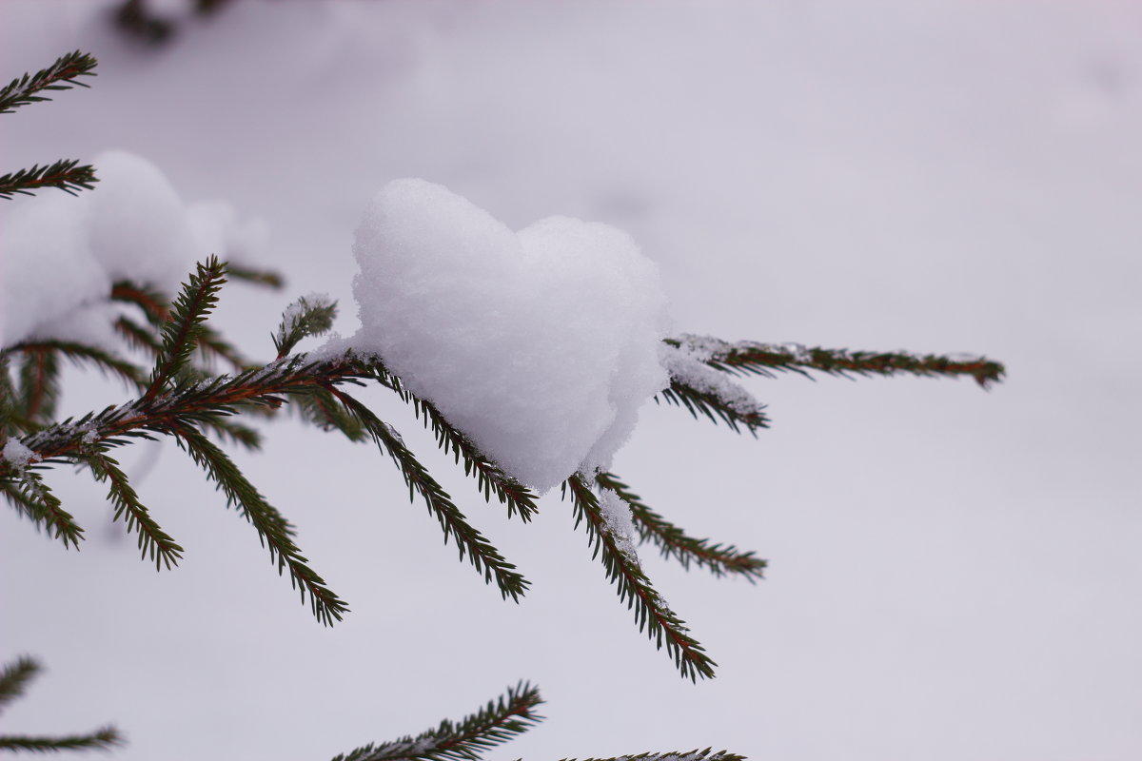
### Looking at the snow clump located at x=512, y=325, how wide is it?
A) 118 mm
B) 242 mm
A)

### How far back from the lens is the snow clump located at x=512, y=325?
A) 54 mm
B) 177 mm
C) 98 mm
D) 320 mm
D)

